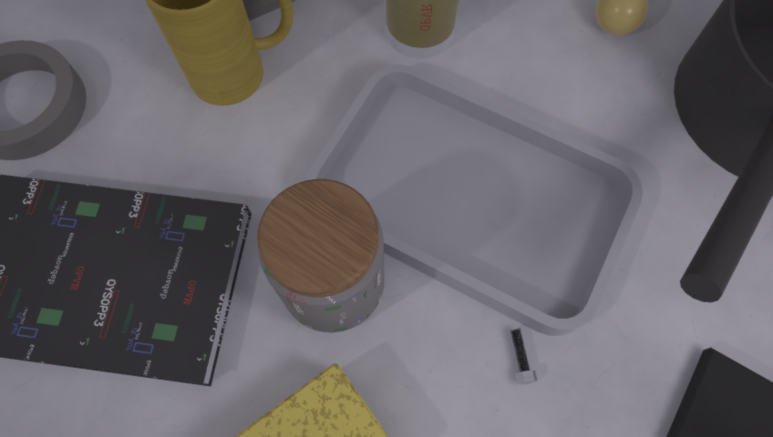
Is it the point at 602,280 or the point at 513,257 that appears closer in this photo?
the point at 602,280

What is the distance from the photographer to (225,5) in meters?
0.414

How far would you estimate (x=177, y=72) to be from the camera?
0.518m

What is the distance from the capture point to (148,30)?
1.755 feet

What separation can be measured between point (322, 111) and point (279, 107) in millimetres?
37

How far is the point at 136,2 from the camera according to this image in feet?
1.795

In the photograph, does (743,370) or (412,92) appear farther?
(412,92)

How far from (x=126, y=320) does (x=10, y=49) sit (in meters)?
0.267

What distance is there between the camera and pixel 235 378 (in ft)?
1.377

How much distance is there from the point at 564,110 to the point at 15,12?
50.7cm

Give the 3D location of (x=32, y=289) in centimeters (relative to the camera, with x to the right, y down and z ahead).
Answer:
(-25.6, 5.1, 42.4)

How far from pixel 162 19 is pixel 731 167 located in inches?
17.76

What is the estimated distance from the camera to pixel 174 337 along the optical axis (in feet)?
1.349

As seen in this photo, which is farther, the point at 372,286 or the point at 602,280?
the point at 602,280

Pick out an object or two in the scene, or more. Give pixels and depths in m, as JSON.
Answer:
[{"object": "bolt", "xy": [521, 360], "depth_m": 0.416}, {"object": "jar", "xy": [323, 254], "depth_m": 0.339}]

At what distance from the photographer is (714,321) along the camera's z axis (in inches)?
17.14

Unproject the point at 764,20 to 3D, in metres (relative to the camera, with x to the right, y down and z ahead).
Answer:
(0.337, -0.177, 0.524)

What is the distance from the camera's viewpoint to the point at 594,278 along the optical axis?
0.434m
